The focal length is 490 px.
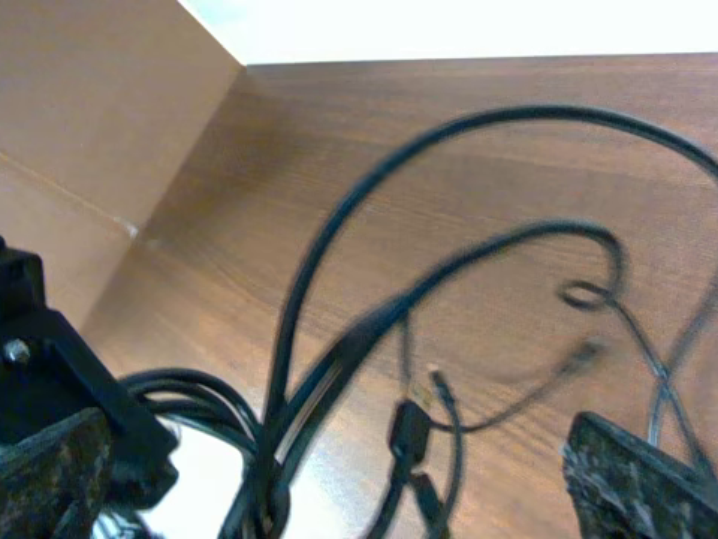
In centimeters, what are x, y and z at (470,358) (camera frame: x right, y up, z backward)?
(10.7, -8.6, -47.5)

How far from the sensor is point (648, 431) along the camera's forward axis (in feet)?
1.231

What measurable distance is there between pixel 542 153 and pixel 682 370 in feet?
0.841

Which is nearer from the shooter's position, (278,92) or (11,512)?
(11,512)

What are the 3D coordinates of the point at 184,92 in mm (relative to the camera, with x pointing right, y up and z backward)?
(-342, 347, -934)

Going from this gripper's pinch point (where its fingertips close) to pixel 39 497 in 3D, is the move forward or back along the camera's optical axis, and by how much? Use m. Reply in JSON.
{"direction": "back", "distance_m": 0.020}

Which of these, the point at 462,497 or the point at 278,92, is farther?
the point at 278,92

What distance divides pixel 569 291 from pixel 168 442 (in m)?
0.398

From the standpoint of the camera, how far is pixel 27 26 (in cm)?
73.4

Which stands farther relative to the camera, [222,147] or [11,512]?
[222,147]

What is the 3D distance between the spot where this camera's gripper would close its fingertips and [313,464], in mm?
460

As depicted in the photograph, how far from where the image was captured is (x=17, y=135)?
76.3 cm

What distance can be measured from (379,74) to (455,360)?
0.474 metres

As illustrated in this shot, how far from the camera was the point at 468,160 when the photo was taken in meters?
0.580

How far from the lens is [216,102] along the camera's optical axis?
3.228ft

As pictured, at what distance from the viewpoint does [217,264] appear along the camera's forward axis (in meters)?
0.764

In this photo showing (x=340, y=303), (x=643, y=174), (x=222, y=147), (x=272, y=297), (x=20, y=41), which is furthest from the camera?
(x=222, y=147)

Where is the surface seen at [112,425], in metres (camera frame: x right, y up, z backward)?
(-0.074, -0.047, -0.143)

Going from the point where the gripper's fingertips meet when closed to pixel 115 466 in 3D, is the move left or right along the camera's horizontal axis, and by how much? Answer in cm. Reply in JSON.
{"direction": "left", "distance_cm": 6.3}

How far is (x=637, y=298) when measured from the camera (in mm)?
418

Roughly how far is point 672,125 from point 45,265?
946 millimetres

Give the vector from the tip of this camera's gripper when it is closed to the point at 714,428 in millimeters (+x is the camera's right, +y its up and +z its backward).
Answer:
(258, -79, -260)

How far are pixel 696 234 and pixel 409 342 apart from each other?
273 mm

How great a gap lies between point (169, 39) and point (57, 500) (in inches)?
38.71

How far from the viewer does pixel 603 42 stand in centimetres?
53.1

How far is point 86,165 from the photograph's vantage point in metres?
0.846

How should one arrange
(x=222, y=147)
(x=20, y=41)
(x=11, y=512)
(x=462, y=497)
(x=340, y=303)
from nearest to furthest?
(x=11, y=512) → (x=462, y=497) → (x=340, y=303) → (x=20, y=41) → (x=222, y=147)
